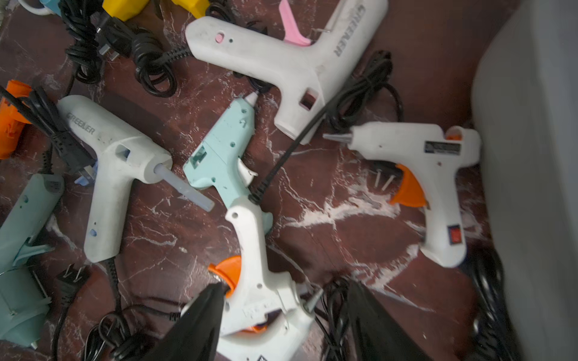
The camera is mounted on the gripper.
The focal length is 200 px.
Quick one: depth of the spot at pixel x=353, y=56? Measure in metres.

about 0.179 metres

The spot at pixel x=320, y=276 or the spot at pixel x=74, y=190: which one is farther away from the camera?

the spot at pixel x=74, y=190

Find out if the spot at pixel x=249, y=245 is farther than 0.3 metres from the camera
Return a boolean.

false

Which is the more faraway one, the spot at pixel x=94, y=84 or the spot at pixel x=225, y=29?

the spot at pixel x=94, y=84

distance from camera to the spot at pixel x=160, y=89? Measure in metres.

about 0.254 metres

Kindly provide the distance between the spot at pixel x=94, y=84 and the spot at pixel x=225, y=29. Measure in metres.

about 0.225 metres

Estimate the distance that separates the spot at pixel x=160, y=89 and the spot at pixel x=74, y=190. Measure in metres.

about 0.172 metres

